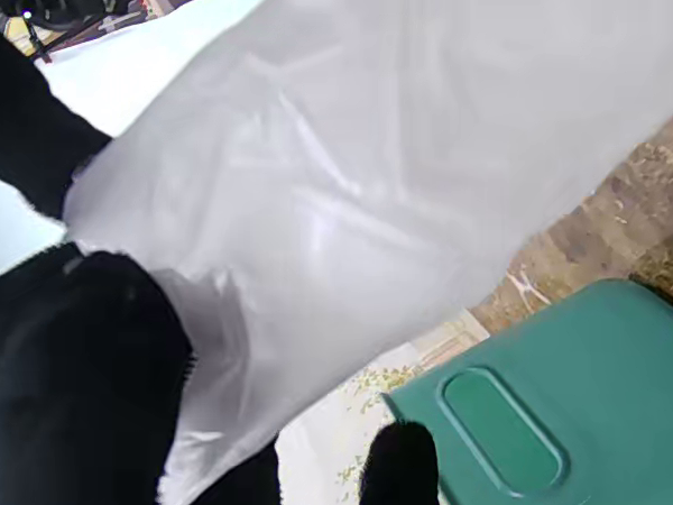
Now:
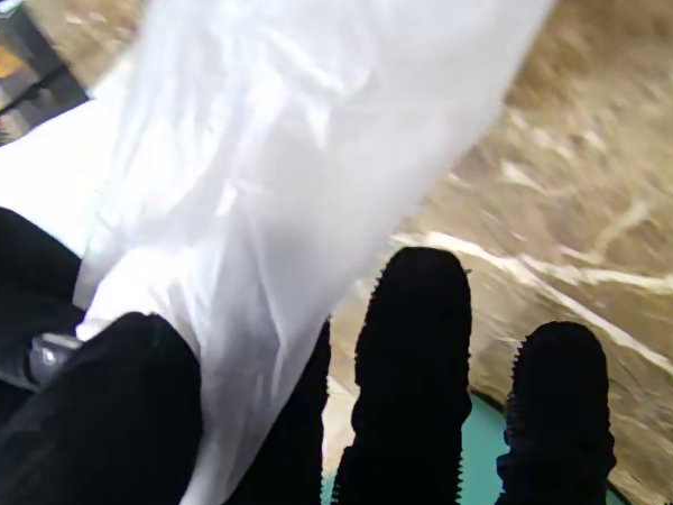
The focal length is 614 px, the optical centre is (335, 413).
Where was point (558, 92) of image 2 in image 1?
out of view
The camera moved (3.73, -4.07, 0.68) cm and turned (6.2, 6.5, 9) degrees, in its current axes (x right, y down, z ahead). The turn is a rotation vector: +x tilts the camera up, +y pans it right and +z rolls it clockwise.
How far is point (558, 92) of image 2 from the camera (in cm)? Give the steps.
Match in image 1: out of view, so can't triangulate
Depth ~ 13.4 cm
